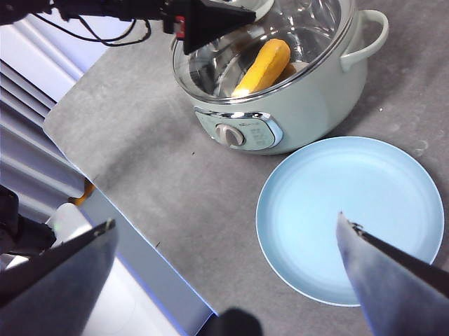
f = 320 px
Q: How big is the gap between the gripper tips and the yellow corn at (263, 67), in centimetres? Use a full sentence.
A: The Euclidean distance from the gripper fingertips to the yellow corn at (263, 67) is 35.0 centimetres.
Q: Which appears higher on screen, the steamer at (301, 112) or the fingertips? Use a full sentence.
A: The steamer at (301, 112) is higher in the image.
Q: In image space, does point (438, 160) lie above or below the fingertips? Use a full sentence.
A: In the shot, point (438, 160) is above the fingertips.
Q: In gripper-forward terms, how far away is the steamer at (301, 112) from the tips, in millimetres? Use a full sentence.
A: Along the gripper's pointing direction, the steamer at (301, 112) lies ahead of the fingertips by 250 millimetres.
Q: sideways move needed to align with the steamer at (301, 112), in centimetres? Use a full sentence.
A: The horizontal offset in the image from the tool tip to the steamer at (301, 112) is 8.3 centimetres to the right.
